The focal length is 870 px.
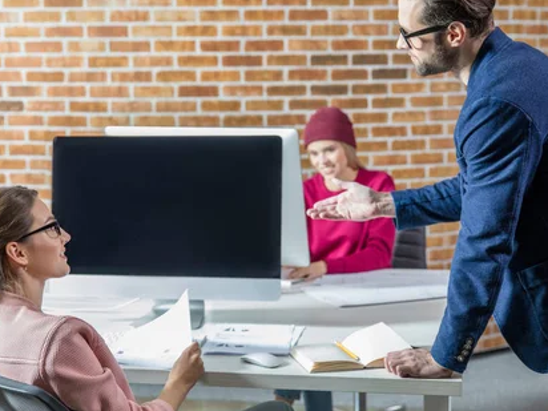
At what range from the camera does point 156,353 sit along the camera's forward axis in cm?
201

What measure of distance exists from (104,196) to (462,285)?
1019 millimetres

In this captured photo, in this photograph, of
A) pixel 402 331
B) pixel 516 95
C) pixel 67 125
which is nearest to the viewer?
pixel 516 95

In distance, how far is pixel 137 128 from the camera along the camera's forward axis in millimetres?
2530

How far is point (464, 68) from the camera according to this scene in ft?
5.96

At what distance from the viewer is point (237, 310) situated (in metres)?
2.55

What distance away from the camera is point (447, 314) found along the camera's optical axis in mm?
1743

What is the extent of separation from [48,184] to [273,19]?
4.44 feet

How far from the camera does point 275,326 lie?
2275 millimetres

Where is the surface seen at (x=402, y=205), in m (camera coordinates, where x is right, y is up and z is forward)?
(0.33, 0.00, 2.29)

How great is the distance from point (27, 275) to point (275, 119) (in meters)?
2.60

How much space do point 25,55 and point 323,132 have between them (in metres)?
1.64

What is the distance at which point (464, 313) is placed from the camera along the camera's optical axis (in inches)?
67.4

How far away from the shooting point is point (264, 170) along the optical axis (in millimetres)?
2255

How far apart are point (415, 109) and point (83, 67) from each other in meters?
1.63

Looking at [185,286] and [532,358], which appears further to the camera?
[185,286]

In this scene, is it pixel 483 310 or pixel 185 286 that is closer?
pixel 483 310

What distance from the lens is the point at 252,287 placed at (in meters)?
2.26

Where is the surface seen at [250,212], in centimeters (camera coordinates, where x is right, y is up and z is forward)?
(-6, -2, 226)

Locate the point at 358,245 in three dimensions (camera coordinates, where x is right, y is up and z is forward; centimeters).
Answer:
(32, -15, 330)

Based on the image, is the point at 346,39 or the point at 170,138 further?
the point at 346,39

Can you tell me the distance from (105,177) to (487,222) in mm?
1061

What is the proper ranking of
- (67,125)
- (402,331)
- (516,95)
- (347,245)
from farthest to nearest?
(67,125) > (347,245) > (402,331) > (516,95)
